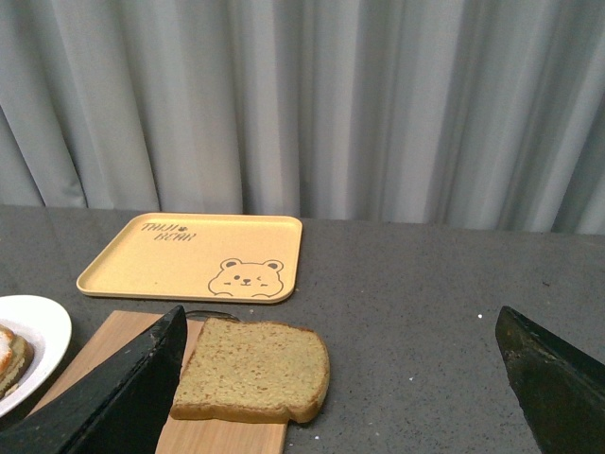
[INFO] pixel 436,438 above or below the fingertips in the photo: below
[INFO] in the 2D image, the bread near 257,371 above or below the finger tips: below
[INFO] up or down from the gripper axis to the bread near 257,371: down
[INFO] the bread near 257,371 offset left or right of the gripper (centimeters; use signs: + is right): -5.5
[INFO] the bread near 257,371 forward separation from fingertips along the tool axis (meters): 0.186
